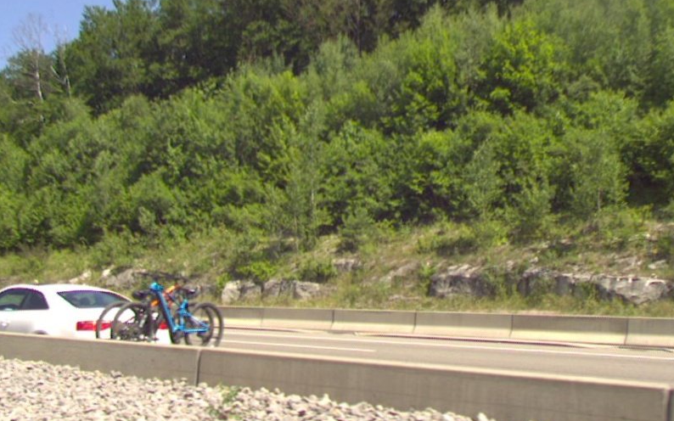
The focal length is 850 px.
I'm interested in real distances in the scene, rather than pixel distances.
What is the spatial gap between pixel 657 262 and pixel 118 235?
34.8 m

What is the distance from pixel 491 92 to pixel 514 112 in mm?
3101

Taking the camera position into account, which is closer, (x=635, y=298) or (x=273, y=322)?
(x=273, y=322)

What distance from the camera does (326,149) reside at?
146ft

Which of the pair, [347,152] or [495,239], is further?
[347,152]

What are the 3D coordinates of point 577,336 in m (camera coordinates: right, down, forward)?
(6.93, 3.57, 24.66)

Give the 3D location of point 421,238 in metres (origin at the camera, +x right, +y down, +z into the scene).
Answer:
(3.80, 1.25, 38.82)

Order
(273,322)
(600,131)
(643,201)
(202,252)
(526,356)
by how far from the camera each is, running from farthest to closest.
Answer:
(202,252), (643,201), (600,131), (526,356), (273,322)

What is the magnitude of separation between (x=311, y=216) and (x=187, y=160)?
12.1m

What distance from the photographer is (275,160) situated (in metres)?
48.8

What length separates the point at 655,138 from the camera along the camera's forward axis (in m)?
34.2

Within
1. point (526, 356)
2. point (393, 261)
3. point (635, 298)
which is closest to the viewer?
point (526, 356)

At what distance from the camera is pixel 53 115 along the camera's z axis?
79.2m

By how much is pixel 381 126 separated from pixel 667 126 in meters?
15.1

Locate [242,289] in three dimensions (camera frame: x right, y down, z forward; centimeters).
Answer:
(-461, 373, 4046)

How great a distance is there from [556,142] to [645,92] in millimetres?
5940

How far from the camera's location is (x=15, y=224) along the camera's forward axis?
61270 mm

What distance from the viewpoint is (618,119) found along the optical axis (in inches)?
1455

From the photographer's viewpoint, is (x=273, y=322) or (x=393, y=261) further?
(x=393, y=261)

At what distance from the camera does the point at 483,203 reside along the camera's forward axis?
34.7m

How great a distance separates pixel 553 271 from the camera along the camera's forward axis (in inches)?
1233

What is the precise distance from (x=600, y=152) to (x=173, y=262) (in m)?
24.2

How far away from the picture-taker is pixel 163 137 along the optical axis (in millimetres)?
54793
